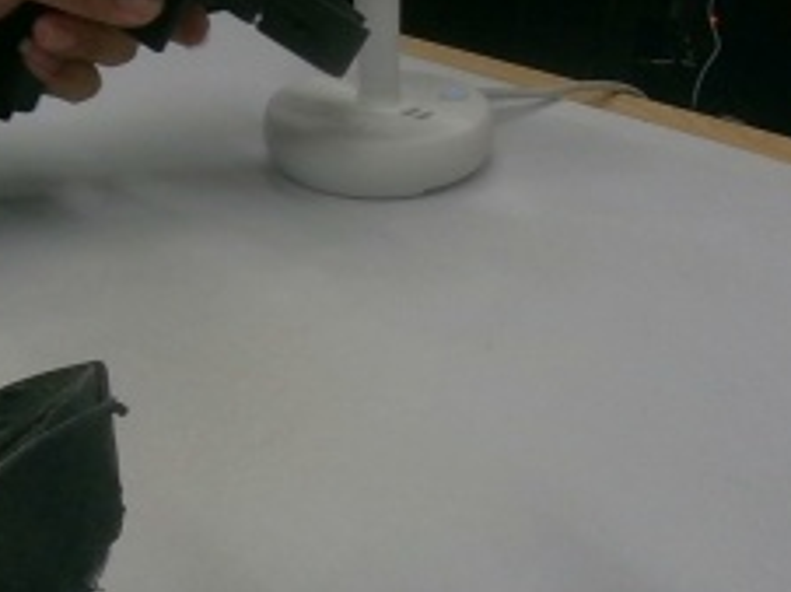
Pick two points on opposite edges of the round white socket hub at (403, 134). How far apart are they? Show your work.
Physical size ≈ 10.7 cm
Edge pixels: (267, 144), (487, 128)
Size in the image = √((487 − 267)² + (144 − 128)²) = 221 px
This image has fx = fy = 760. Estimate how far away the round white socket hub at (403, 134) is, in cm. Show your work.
Distance from the camera = focal length × physical size / size in the image = 760 × 10.7 / 221 = 36.8 cm
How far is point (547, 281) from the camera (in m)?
0.31
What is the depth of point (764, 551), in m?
0.20
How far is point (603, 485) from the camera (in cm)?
21.8
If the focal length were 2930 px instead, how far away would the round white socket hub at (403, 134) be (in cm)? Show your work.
Distance from the camera = focal length × physical size / size in the image = 2930 × 10.7 / 221 = 141.9 cm
